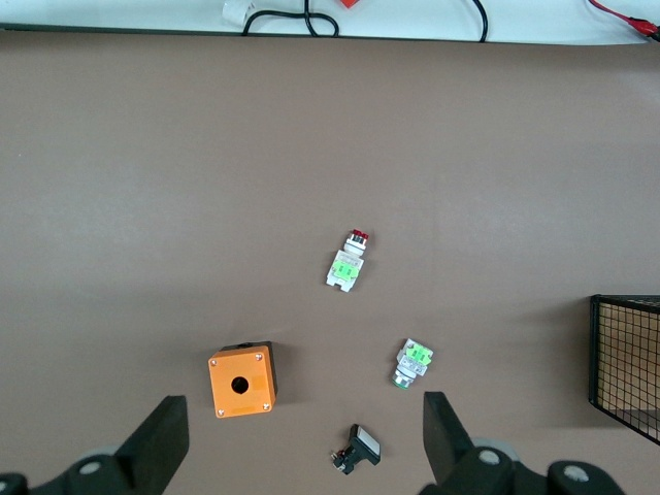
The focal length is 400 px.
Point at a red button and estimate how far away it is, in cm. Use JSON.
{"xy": [348, 262], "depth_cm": 53.7}
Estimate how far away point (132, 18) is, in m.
0.56
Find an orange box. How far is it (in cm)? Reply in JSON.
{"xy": [243, 381], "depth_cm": 50.9}
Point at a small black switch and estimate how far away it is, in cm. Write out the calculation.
Location: (356, 451)
Edges: (341, 470), (372, 437)
Size in pixels = √((372 − 341)² + (470 − 437)²) = 45 px
Real size ≈ 6.3 cm
Depth = focal length × real size ÷ size in pixels = 400 × 6.3 ÷ 45 = 56.0 cm
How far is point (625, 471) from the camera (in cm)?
57.0
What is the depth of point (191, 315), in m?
0.56
